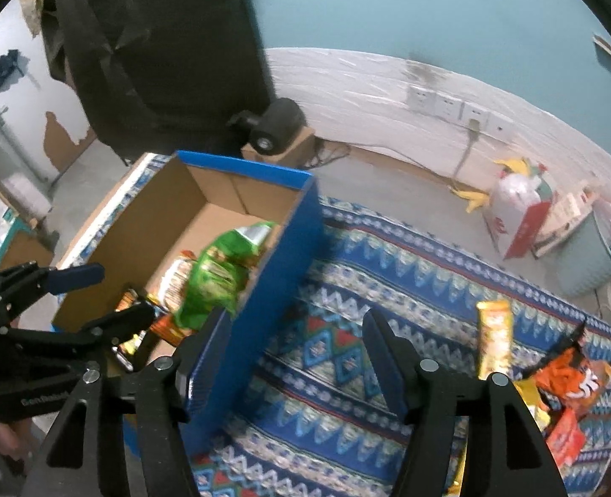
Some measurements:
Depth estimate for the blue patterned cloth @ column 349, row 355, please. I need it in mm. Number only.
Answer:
253
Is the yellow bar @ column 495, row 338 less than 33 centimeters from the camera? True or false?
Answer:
true
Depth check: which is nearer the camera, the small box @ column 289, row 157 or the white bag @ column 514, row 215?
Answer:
white bag
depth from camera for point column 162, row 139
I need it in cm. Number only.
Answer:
60.8
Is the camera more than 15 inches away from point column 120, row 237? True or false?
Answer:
false
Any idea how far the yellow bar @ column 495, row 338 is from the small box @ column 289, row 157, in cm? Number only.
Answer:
81.3
